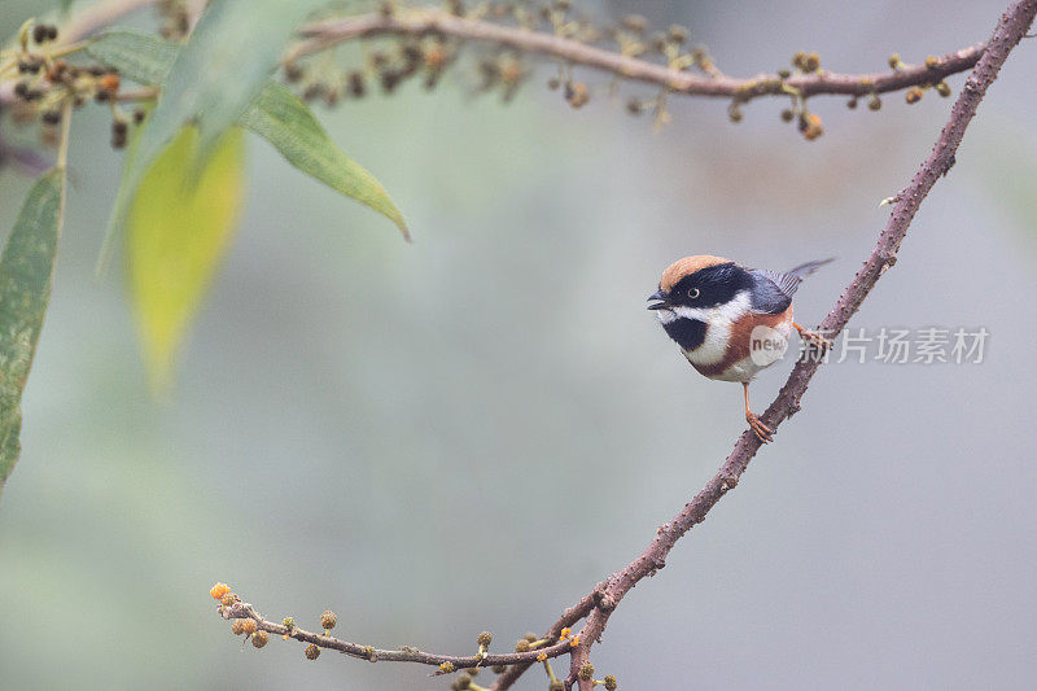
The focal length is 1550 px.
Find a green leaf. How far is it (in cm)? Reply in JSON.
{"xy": [261, 121], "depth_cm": 40.6}
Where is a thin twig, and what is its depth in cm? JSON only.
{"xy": [617, 61], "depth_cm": 48.7}
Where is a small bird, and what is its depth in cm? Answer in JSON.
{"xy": [731, 318], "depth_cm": 41.5}
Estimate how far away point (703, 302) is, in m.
0.421
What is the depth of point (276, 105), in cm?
41.0
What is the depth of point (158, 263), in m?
0.550
